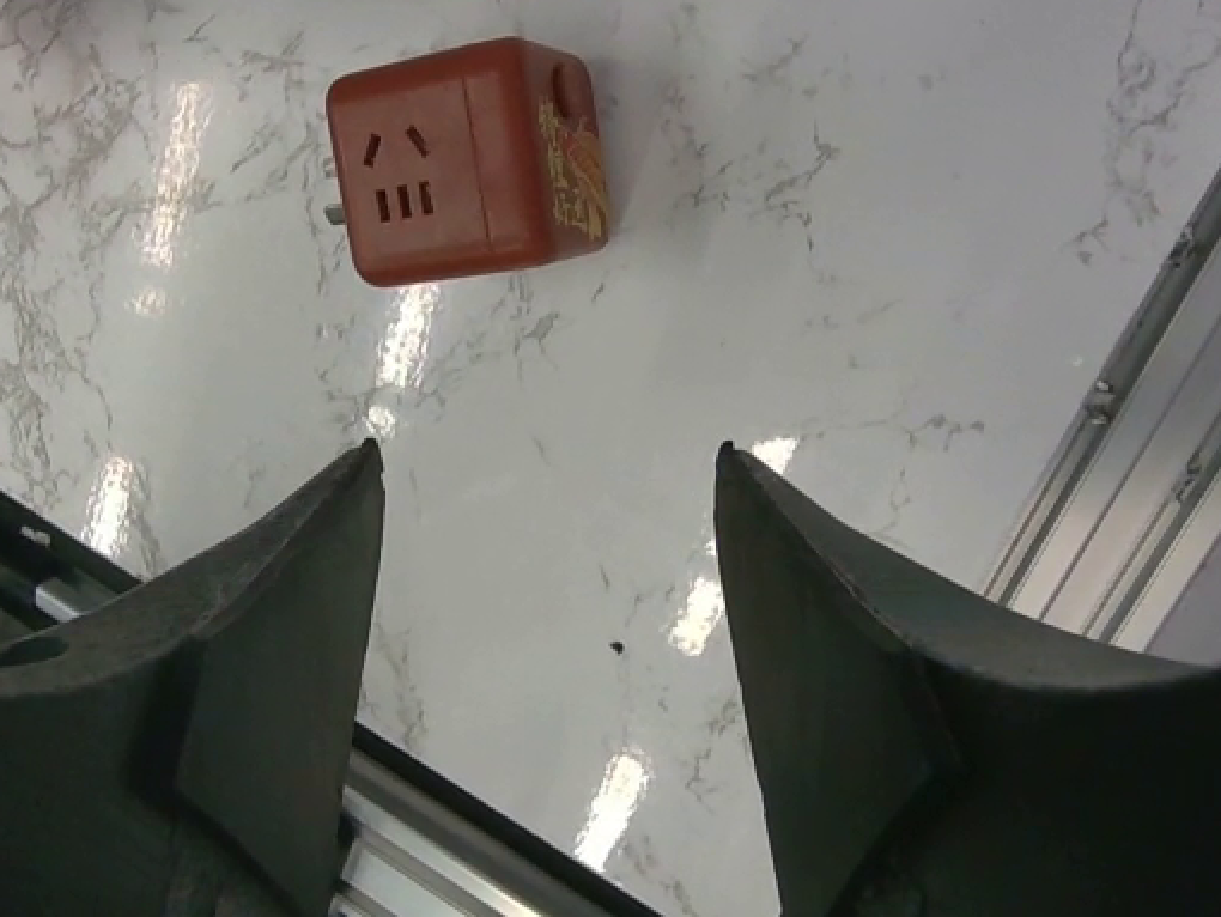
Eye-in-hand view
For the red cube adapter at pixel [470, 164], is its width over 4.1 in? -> no
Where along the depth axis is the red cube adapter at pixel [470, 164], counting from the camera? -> 23.3 cm, roughly.
